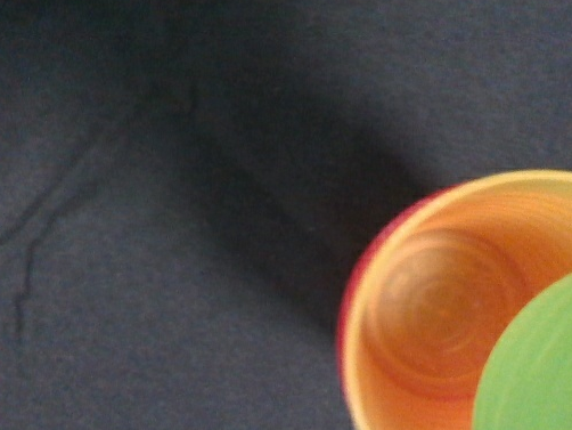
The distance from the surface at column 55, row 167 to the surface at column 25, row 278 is 0.04m.
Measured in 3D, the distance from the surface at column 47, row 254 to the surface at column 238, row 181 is 0.07m.
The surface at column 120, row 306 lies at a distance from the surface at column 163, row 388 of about 0.03m.
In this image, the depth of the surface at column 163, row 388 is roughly 0.24m.
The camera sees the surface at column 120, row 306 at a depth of 0.24m.
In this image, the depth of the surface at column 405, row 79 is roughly 0.24m.
